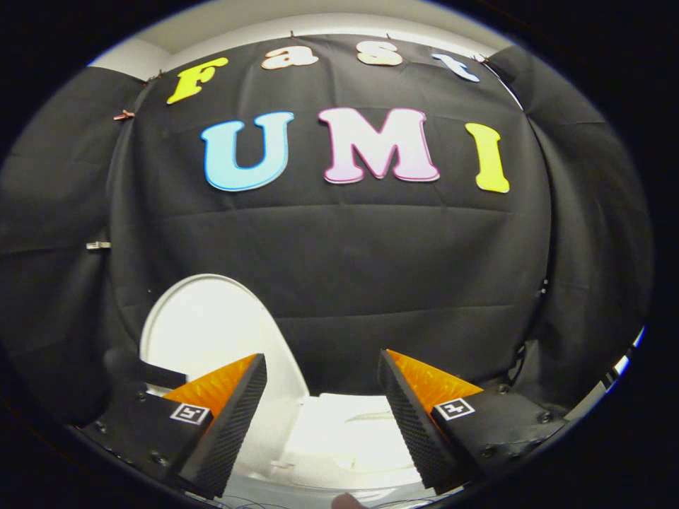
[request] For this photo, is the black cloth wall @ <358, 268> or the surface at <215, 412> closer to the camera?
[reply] surface at <215, 412>
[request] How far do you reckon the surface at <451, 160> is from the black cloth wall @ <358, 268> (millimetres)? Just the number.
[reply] 531
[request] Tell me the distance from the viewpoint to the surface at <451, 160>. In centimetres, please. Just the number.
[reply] 66.2
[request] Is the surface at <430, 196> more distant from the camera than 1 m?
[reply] No
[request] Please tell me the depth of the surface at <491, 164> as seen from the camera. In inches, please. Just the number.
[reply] 26.0
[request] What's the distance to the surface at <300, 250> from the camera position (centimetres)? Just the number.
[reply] 69.6
